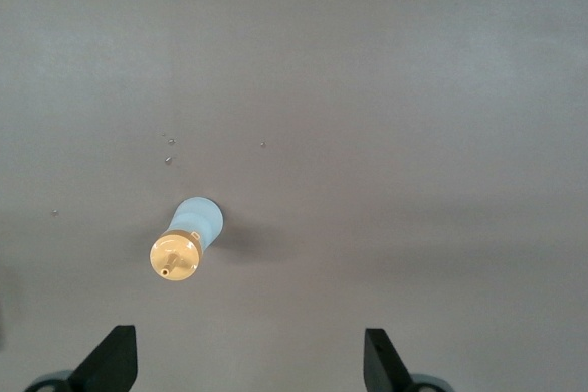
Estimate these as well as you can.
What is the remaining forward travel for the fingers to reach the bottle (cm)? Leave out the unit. 31.6
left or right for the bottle left
